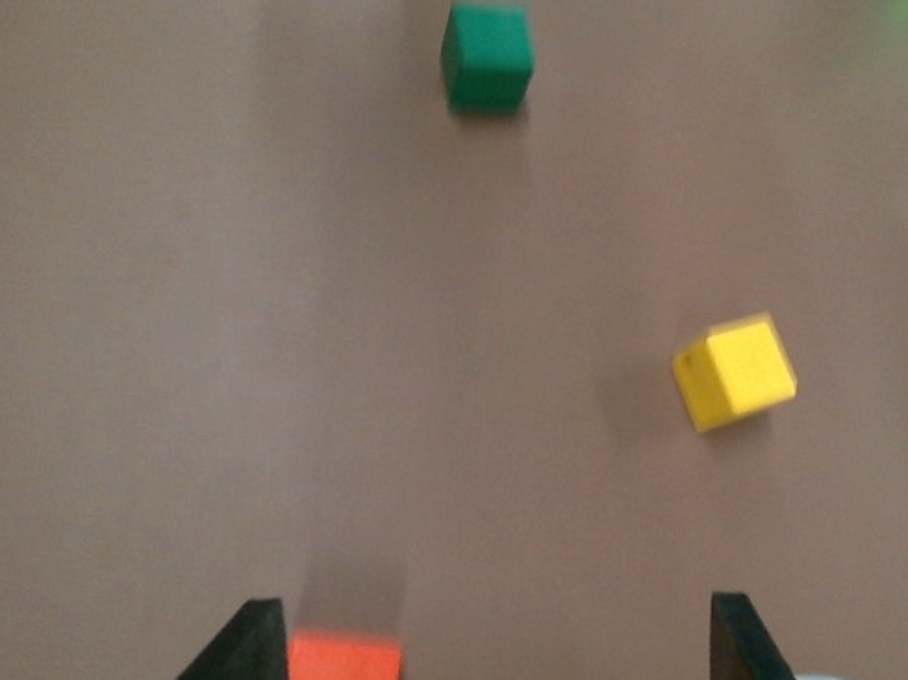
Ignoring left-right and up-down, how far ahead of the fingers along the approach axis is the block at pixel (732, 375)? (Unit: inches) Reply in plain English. Roughly 10.3 in ahead of the tips.
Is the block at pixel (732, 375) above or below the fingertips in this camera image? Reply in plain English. The block at pixel (732, 375) appears above the fingertips in the camera image.
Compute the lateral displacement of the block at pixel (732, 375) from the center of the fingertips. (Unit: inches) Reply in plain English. I'd say 4.7 in to the right.
